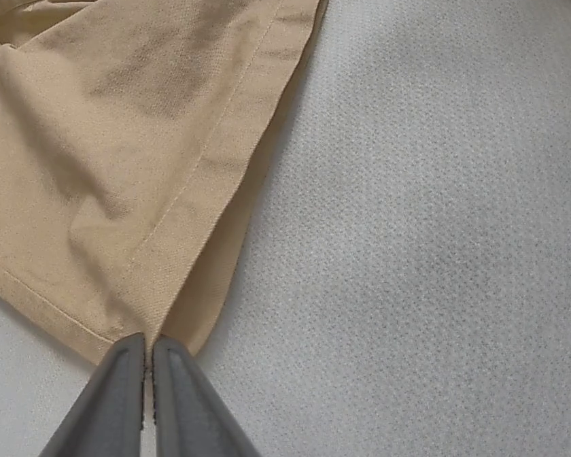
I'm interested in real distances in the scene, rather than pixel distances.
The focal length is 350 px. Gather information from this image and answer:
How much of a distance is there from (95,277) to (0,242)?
0.079 meters

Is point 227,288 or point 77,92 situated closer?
point 227,288

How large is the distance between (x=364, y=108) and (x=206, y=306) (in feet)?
0.286

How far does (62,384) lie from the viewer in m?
0.128

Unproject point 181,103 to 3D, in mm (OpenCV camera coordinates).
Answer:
(-43, -55, 144)

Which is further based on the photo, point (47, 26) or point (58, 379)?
point (47, 26)

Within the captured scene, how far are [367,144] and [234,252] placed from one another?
0.058 m

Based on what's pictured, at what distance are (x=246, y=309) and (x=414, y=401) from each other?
0.191ft

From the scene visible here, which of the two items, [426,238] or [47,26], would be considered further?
[47,26]

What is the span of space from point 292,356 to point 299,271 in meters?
0.026

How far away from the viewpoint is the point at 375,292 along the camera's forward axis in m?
0.112

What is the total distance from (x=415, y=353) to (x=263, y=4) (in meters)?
0.154

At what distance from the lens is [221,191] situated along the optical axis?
0.374 feet

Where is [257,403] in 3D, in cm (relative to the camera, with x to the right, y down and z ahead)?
(-0.6, 5.5, 11.1)

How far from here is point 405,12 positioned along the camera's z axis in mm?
131

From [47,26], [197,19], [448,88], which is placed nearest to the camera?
[448,88]

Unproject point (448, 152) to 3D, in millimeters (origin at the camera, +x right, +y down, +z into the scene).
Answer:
(53, -22, 115)

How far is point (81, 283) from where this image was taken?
12.6 cm

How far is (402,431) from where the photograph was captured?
3.91 inches

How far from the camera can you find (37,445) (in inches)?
4.79

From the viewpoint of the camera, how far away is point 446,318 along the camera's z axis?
0.105 metres

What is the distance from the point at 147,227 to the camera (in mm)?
124

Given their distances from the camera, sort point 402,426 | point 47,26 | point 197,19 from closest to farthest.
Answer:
point 402,426
point 197,19
point 47,26
